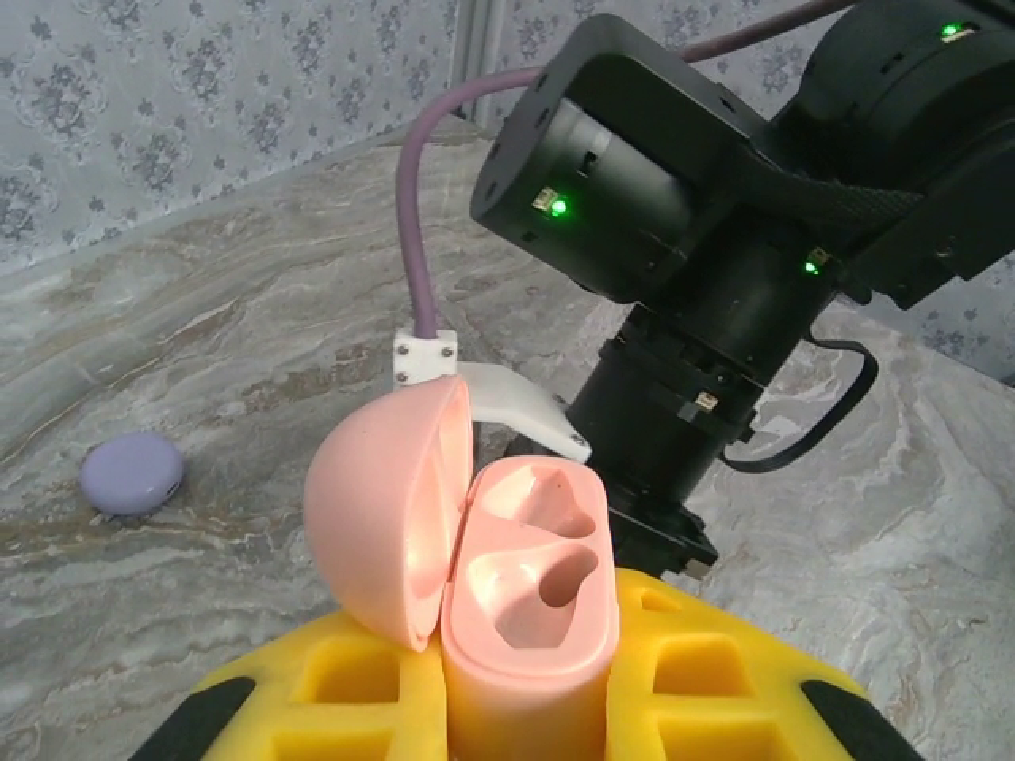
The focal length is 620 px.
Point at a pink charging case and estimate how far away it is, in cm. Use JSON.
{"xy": [501, 562], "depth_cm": 7.8}
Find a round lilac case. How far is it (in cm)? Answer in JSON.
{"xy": [132, 471], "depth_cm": 33.7}
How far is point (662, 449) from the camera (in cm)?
21.7
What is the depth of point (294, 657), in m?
0.07
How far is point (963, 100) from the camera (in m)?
0.15
